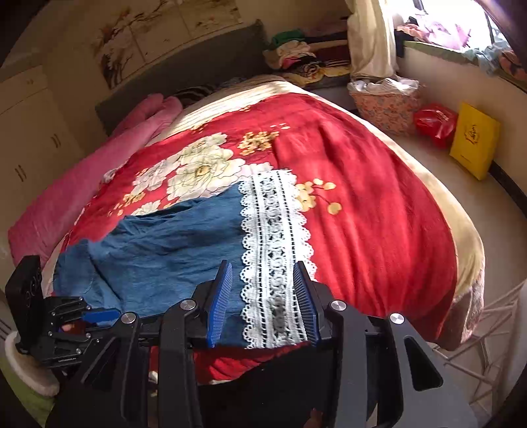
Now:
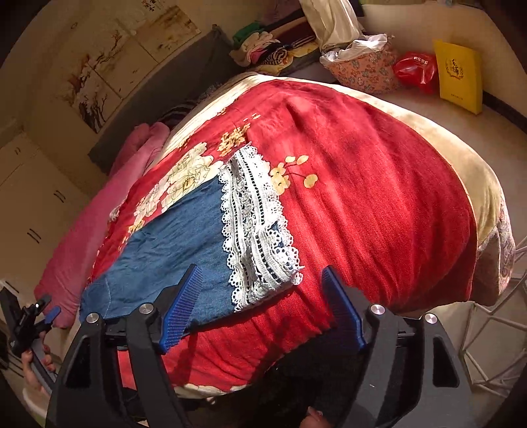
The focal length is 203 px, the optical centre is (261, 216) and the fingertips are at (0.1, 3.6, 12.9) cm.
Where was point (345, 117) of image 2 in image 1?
[373, 159]
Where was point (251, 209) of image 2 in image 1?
[276, 219]
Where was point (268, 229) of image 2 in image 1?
[291, 242]
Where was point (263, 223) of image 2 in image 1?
[286, 234]
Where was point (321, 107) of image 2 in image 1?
[353, 142]
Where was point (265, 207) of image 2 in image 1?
[292, 221]
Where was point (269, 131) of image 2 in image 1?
[298, 147]
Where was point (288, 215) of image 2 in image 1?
[309, 232]
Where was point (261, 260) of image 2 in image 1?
[281, 269]
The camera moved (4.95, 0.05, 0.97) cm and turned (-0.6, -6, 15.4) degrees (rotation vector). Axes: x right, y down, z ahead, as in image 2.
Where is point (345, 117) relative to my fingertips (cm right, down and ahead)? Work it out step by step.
In image 1: (373, 159)
Lens distortion: too large to triangulate
Depth by eye ≈ 22.4 cm
Right of the camera ≈ 10.8 cm
Down from the camera ≈ -12.9 cm
From the fingertips = (right, down, depth) - fingertips = (10.8, -12.9, 22.4) - (0.1, 3.6, 12.9) = (10.7, -16.5, 9.5) cm
Would the fingertips close on that exact spot? no
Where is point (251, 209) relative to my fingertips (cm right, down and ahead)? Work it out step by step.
In image 1: (276, 219)
Lens distortion: small
Corrected for the turn = (276, 219) rotated by (0.6, 6, -15.4) degrees = (297, 210)
Shift in x = 297 - 251 = 46 px
Pixels from centre = 297 - 261 = 36 px
Depth = (focal length × move right - pixels from centre × move ahead) / shift = (203 × 4.95 - 36 × 0.97) / 46 = (1004.85 - 34.92) / 46 = 969.93 / 46 = 21.1 cm
Right of the camera = (x - centre x) × depth / focal length = (251 - 261) × 21.1 / 203 = -1.0 cm
Down from the camera = (y - centre y) × depth / focal length = (209 - 216) × 21.1 / 203 = -0.7 cm
From the fingertips = (right, down, depth) - fingertips = (-1.0, -0.7, 21.1) - (0.1, 3.6, 12.9) = (-1.1, -4.3, 8.2) cm
Would the fingertips close on that exact spot? no
